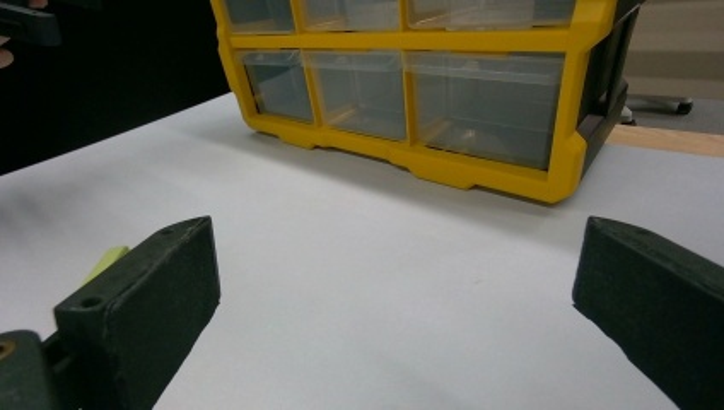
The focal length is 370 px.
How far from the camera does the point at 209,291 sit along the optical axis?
8.9 centimetres

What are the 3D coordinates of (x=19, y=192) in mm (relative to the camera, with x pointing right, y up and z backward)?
(-405, 15, -437)

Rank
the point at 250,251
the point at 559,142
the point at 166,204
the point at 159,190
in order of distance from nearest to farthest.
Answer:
1. the point at 559,142
2. the point at 250,251
3. the point at 166,204
4. the point at 159,190

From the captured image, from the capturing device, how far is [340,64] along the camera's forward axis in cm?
32.9

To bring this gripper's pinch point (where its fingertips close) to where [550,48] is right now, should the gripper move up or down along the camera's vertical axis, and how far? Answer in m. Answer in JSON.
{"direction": "up", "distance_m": 0.098}

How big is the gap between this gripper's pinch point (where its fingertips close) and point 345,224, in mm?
177

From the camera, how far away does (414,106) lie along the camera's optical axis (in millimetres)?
312

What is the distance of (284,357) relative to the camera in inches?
7.66

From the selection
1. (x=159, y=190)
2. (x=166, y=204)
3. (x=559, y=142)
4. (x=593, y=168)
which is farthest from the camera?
(x=159, y=190)

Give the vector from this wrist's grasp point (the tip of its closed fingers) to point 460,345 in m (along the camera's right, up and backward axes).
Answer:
(0.041, -0.064, -0.073)

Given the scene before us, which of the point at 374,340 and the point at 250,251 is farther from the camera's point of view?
the point at 250,251

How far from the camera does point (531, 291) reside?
20.7cm

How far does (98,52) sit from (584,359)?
101.9 centimetres

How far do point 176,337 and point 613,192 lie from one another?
30.1cm

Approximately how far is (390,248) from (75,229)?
299mm

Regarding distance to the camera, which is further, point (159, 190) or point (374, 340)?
point (159, 190)

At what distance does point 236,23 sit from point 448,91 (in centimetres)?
26.9

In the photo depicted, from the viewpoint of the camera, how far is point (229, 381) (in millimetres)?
187

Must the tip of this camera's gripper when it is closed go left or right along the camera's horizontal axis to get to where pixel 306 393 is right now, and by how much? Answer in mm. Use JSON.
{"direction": "left", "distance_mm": 35}

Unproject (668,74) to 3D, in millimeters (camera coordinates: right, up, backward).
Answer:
(814, 345, -977)

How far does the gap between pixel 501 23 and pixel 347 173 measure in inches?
7.12

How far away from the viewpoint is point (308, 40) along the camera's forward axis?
348 mm

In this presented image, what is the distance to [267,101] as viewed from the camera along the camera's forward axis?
0.457 meters

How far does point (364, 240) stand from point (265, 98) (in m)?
0.272

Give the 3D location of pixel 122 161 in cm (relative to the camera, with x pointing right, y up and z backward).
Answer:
(-31.0, 5.6, -47.7)

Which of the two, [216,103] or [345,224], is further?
[216,103]

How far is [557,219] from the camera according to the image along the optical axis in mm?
256
